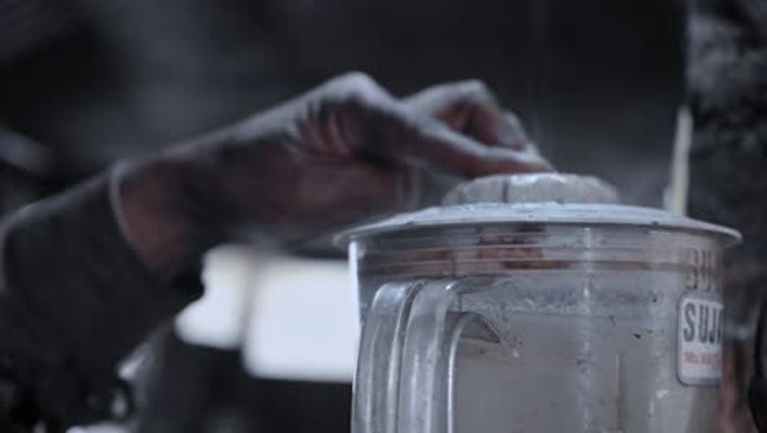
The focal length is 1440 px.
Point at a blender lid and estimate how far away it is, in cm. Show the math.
Location: (540, 215)
Edge pixels: (340, 235), (739, 235)
Size in pixels = 739 - 340 = 399 px
Physical size ≈ 15.0 cm
Distance = focal length × physical size / size in pixels = 1440 × 15.0 / 399 = 54.1 cm
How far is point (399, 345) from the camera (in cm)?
52.7
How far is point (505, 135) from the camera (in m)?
0.755
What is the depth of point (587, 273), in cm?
53.9
